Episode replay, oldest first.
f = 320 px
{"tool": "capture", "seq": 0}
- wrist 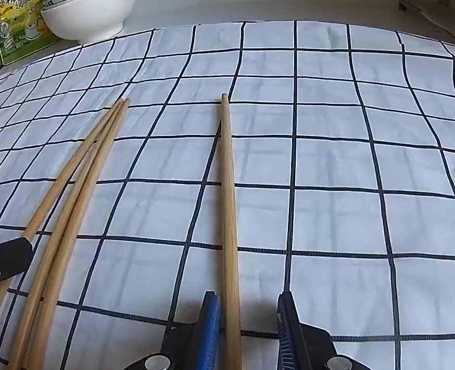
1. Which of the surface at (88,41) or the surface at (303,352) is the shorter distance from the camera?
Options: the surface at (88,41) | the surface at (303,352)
the surface at (303,352)
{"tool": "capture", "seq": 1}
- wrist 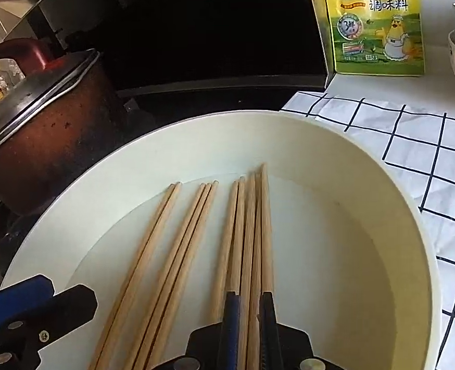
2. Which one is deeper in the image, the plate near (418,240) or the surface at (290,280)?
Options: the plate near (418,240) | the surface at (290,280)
the surface at (290,280)
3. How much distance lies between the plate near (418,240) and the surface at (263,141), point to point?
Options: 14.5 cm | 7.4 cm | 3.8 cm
14.5 cm
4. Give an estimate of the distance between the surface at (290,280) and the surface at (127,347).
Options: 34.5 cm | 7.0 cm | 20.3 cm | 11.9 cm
11.9 cm
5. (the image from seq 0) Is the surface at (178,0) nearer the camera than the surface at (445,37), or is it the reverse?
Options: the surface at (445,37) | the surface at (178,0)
the surface at (445,37)
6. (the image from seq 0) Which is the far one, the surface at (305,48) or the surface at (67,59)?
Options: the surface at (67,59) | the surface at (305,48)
the surface at (67,59)
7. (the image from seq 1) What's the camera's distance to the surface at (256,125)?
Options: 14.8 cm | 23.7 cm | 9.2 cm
23.7 cm
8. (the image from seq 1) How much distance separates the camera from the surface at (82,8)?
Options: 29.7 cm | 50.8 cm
50.8 cm
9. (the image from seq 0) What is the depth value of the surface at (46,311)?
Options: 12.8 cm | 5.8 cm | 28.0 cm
12.8 cm
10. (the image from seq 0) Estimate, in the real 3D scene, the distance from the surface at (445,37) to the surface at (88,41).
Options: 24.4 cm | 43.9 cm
43.9 cm
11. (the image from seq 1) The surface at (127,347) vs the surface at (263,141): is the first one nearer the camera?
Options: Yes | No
Yes
